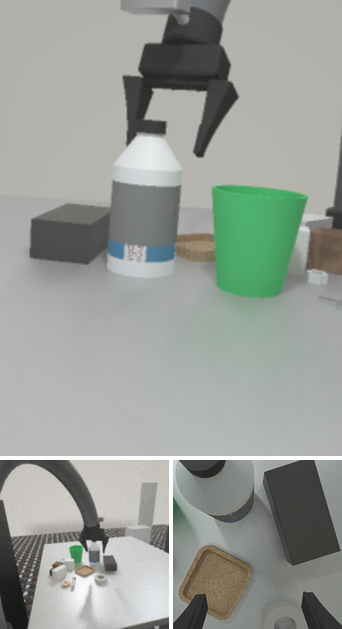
1. How far away from the viewer does the bottle @ (x=217, y=481) sit? Use centimetres. Digits only.
12.7
2. Now determine: the block @ (x=300, y=511) or the surface at (x=217, y=554), which is farther from the camera?
surface at (x=217, y=554)
3. how far apart the surface at (x=302, y=549) and the bottle @ (x=217, y=481)
Use centimetres. Digits only.
13.6
